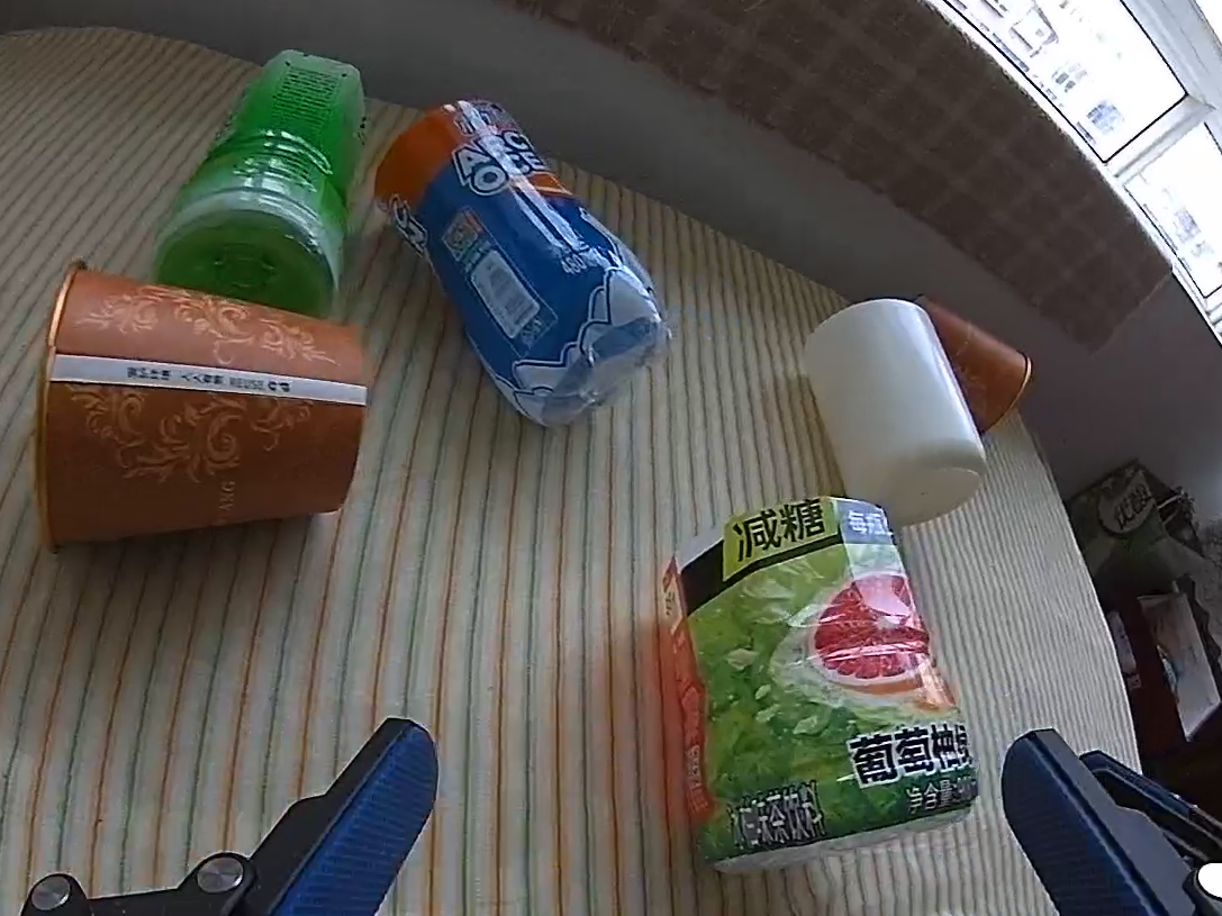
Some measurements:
Comparing the copper cup @ 182,410 and the white cup @ 901,431, the smaller distance from the camera belongs to the copper cup.
Tip to tip, the white cup @ 901,431 measures about 112 millimetres.
The estimated depth of the green tea bottle @ 258,227 from the camera is 148 millimetres.
